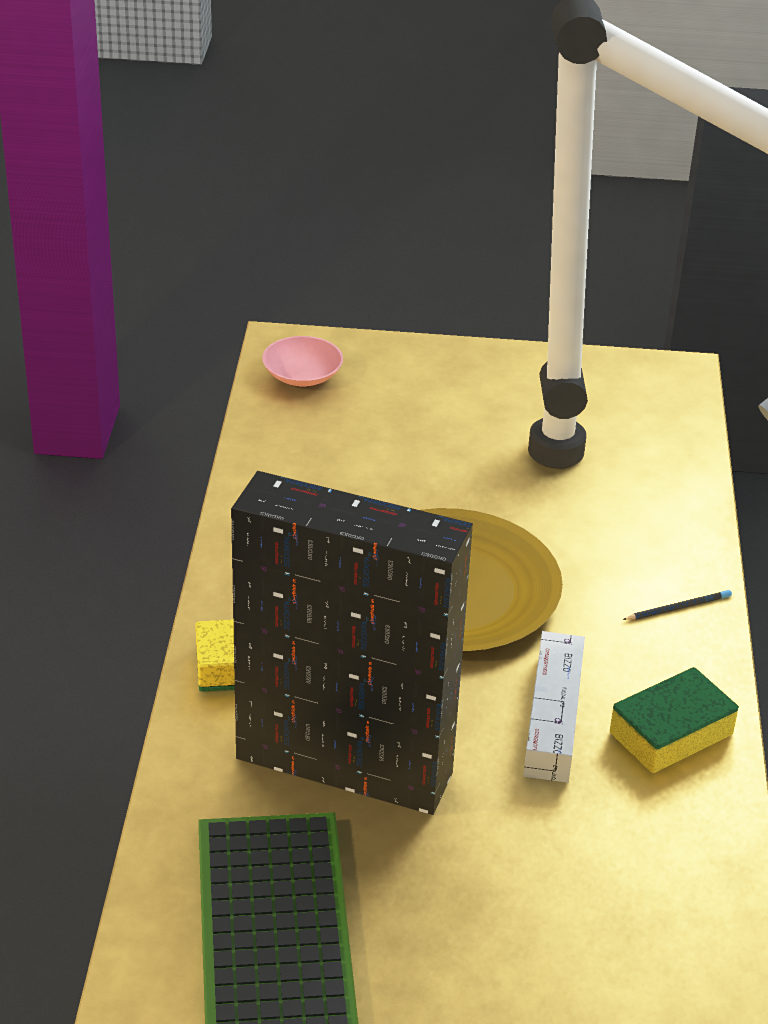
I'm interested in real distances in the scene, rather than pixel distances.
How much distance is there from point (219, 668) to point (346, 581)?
0.974 feet

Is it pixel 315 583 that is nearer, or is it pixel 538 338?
pixel 315 583

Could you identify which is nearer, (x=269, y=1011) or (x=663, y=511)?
(x=269, y=1011)

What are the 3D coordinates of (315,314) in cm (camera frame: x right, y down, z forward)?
(-14.2, -40.8, 390.9)

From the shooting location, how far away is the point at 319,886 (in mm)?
1723

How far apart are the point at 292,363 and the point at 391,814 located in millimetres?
779

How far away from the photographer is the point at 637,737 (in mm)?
1872

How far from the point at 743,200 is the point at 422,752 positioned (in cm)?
169.1

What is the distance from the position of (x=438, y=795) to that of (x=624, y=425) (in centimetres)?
69.2

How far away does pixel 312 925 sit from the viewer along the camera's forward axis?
168.8 centimetres

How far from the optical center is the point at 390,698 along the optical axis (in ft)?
5.728

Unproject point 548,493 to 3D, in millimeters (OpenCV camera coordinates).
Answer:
(194, -22, 2228)

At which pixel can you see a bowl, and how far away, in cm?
(302, 360), 242.5 cm

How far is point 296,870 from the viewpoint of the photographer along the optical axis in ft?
5.700

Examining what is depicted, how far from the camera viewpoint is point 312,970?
164.9cm

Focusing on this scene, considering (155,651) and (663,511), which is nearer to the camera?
(663,511)

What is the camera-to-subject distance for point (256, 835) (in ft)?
5.805

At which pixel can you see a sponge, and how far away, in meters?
[673,719], 1.878 meters

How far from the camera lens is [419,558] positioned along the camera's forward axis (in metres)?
1.634
